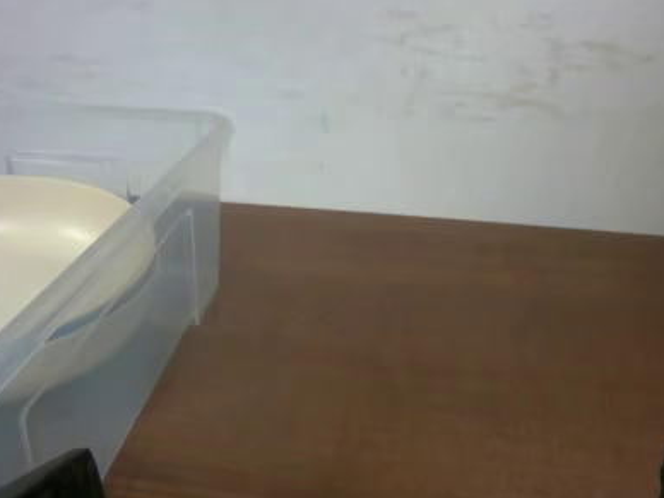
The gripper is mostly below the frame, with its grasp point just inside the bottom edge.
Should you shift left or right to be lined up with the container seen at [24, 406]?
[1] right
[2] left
2
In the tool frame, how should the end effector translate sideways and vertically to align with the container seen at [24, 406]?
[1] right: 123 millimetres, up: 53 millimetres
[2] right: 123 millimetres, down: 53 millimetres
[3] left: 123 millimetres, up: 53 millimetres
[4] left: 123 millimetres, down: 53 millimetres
4
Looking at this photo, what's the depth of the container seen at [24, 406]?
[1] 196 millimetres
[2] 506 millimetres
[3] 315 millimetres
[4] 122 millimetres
1
